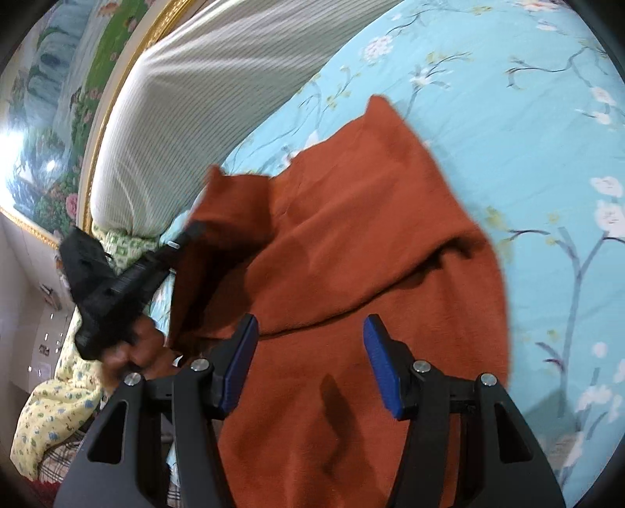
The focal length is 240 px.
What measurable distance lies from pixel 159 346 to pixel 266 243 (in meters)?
0.15

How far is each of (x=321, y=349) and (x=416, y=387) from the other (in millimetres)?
111

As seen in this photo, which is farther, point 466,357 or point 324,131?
point 324,131

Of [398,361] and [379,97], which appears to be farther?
[379,97]

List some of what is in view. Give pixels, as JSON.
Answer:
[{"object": "sheet", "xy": [547, 156]}, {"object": "yellow patterned cloth", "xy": [51, 421]}, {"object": "gold-framed painting", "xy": [47, 117]}]

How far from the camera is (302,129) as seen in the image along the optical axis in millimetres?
363

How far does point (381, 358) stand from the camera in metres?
0.09

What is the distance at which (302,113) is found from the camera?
14.77 inches

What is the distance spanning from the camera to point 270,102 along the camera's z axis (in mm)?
429

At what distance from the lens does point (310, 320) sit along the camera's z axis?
0.614 feet

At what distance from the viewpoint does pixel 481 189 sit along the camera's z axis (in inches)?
4.94

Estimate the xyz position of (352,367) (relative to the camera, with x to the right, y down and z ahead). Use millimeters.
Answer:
(28, 74, 147)

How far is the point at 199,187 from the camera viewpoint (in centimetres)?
57.6

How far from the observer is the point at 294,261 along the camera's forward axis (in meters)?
0.22

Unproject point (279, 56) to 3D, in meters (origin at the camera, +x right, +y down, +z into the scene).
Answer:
(-0.061, -0.400, 0.353)

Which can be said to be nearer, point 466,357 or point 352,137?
point 466,357

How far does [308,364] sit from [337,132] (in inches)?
10.29

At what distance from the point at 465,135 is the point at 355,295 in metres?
0.16
